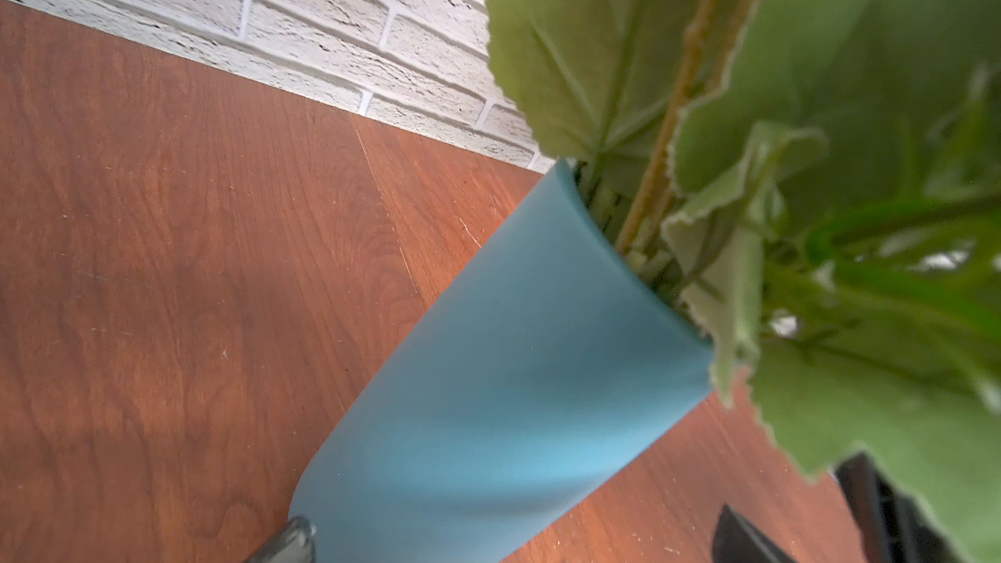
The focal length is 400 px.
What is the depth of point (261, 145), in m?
0.37
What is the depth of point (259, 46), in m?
0.42
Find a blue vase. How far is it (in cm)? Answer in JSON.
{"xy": [548, 367], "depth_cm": 10.2}
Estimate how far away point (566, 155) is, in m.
0.11
